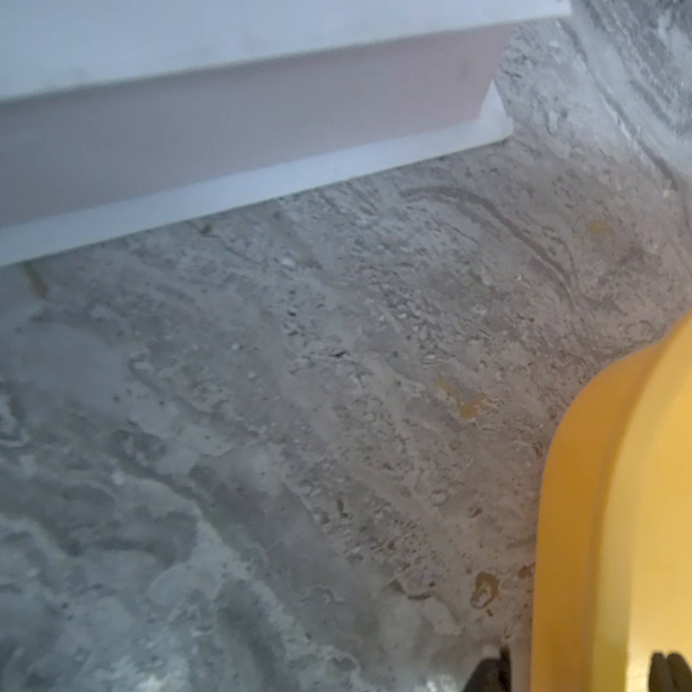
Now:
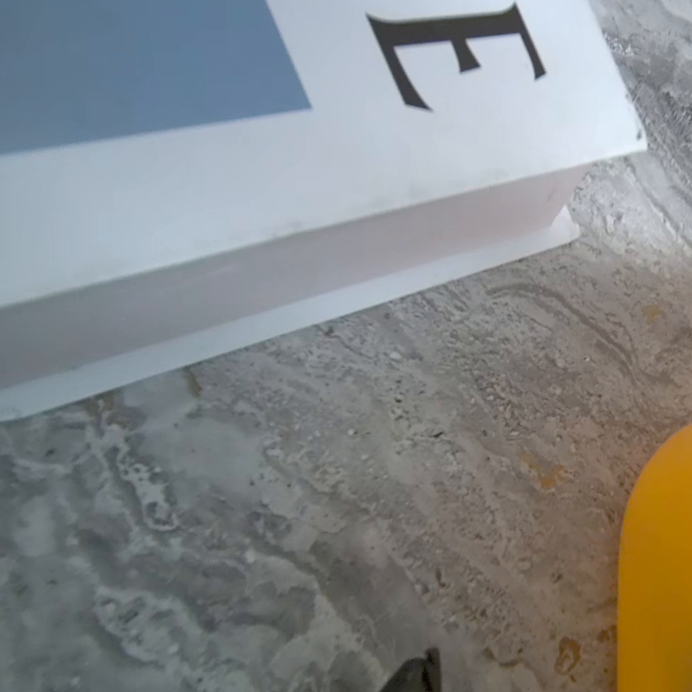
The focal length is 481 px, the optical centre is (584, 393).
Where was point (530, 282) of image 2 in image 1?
[453, 185]
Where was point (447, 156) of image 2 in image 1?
[298, 0]
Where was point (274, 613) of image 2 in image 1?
[149, 539]
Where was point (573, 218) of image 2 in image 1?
[506, 112]
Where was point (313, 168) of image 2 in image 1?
[107, 1]
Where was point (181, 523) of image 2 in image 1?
[33, 439]
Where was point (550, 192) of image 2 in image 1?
[461, 71]
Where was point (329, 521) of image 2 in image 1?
[211, 444]
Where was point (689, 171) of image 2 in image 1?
[652, 64]
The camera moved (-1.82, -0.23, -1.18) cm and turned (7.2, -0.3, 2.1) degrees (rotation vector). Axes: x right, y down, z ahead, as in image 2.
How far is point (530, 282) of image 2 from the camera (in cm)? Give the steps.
In image 1: (453, 185)
Lens distortion: small, but non-square pixels can throw off triangulation
Depth by eye ≈ 13.7 cm
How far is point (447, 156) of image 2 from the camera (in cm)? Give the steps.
In image 1: (298, 0)
Lens distortion: small, but non-square pixels can throw off triangulation
Depth by eye ≈ 8.9 cm
